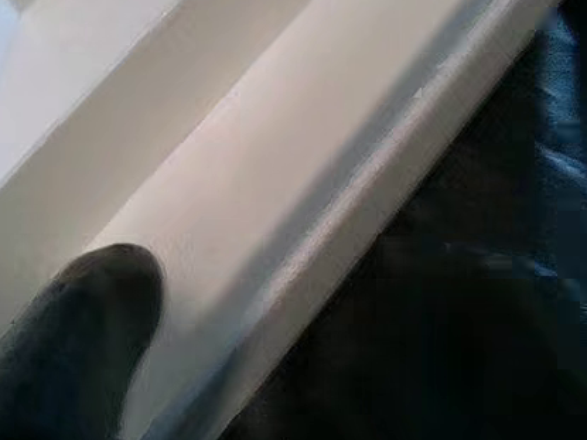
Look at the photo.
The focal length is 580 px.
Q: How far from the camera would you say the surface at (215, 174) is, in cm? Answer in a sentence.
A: The camera is 12.8 cm from the surface at (215, 174).
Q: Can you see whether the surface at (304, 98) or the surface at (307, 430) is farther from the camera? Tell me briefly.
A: Farther: the surface at (304, 98)
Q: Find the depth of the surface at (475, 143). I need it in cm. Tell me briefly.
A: Estimated at 12.8 cm.
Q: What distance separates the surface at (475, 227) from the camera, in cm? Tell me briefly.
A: About 11.8 cm.
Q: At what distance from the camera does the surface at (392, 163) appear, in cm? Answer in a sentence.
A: It's roughly 11.1 cm from the lens.
